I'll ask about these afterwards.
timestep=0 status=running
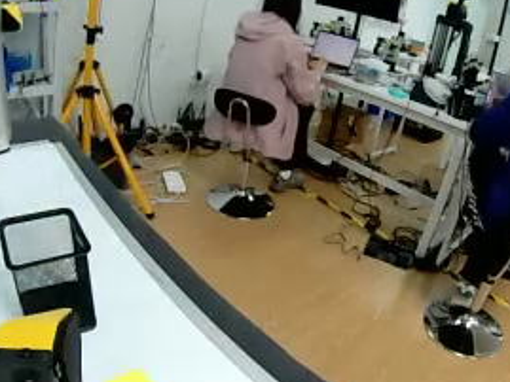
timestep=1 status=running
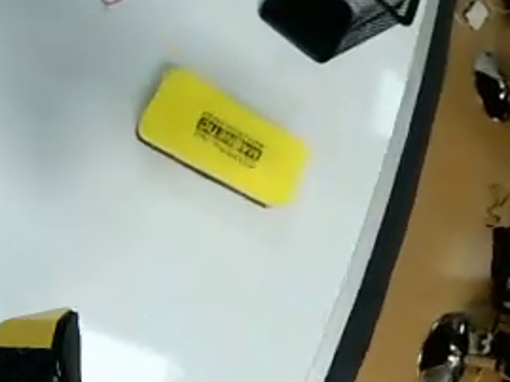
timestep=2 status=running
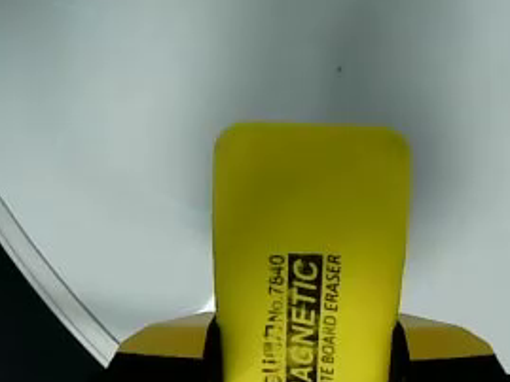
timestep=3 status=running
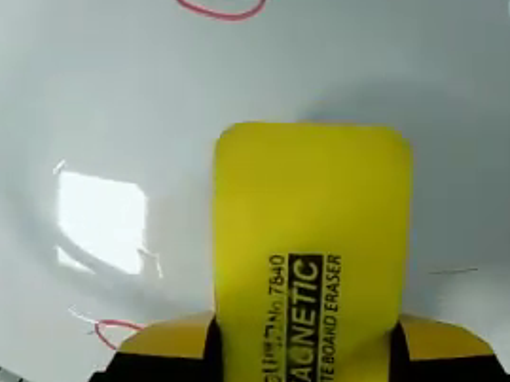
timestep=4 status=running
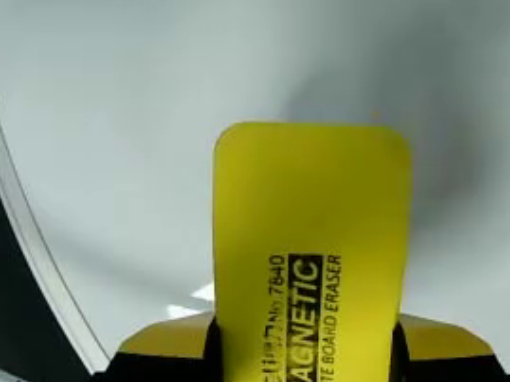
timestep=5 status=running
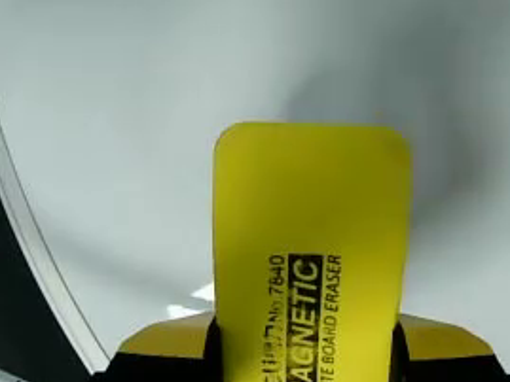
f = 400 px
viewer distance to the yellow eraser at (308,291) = 0.3 feet.
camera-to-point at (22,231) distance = 0.6 feet.
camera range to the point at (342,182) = 0.3 feet.
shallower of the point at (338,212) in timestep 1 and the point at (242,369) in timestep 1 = The point at (242,369) in timestep 1.
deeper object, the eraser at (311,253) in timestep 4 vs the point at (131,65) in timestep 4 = The point at (131,65) in timestep 4.
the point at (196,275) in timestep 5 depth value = 0.6 feet.
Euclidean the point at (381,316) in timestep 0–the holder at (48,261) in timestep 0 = 4.9 feet.
